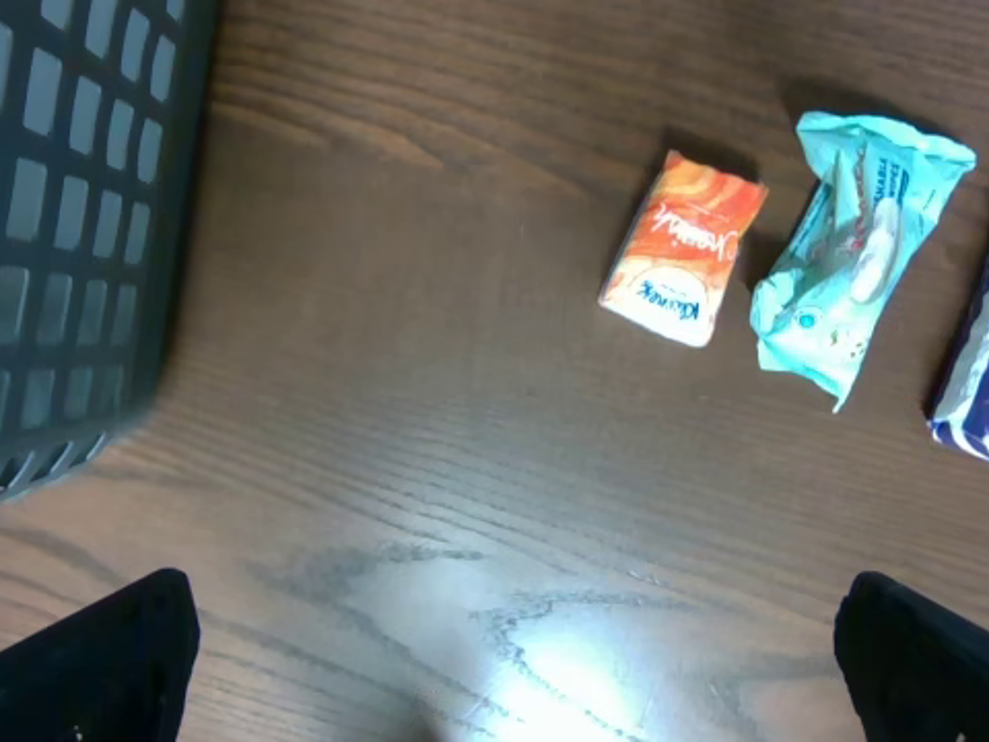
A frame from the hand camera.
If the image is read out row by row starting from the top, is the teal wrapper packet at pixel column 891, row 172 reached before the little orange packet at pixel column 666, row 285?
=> yes
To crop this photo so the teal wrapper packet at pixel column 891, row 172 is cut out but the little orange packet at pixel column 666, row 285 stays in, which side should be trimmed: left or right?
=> right
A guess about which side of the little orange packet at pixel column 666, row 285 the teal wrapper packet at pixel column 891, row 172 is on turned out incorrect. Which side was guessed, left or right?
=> left
